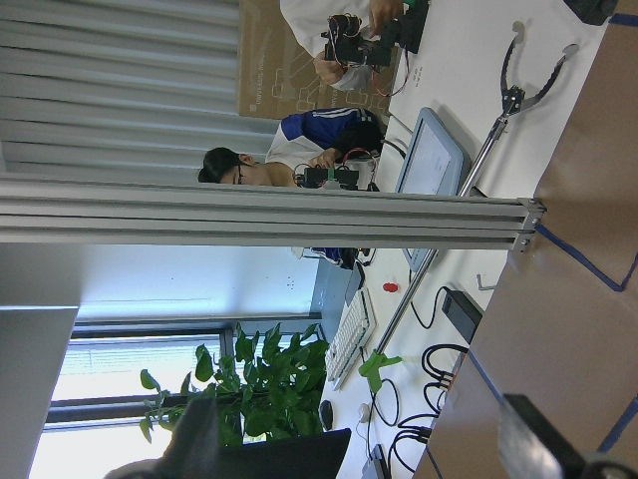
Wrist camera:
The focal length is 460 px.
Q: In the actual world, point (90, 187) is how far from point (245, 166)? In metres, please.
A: 1.03 metres
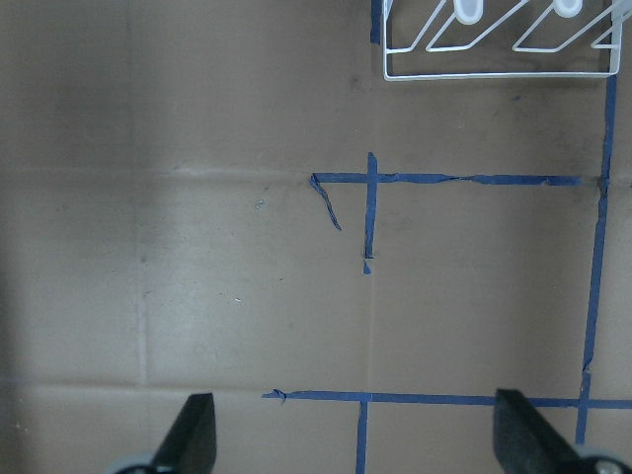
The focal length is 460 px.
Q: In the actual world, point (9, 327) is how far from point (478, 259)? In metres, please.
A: 0.52 metres
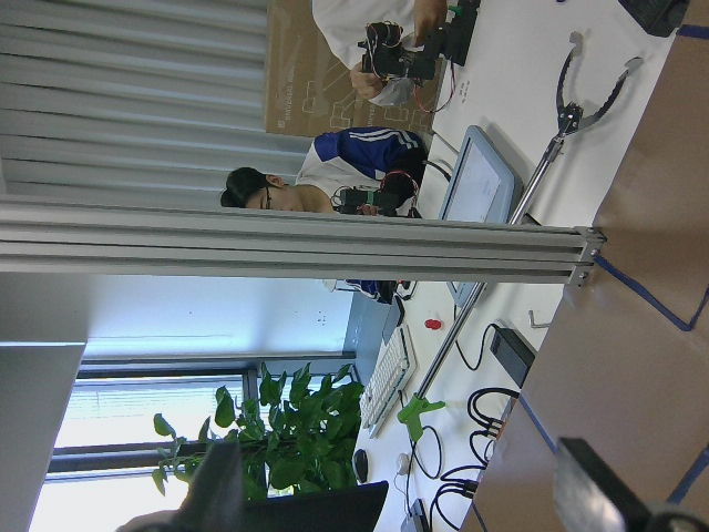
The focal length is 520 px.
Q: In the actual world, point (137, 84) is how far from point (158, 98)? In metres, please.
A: 0.13 metres
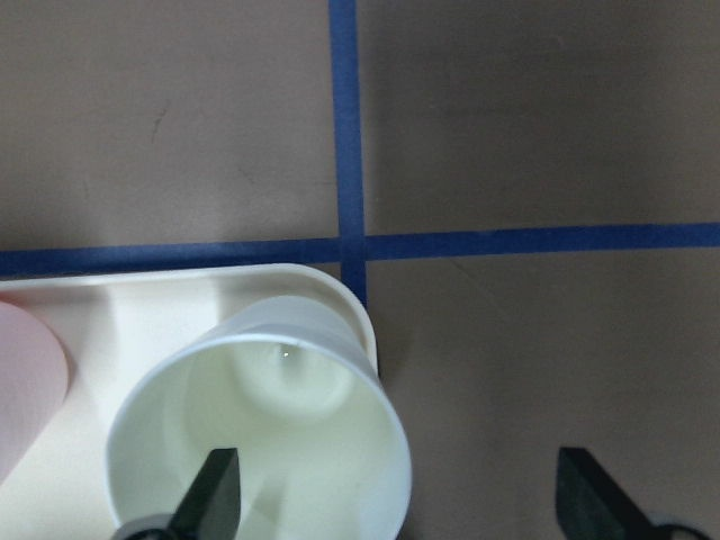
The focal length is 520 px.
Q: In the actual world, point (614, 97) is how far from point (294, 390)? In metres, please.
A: 0.17 metres
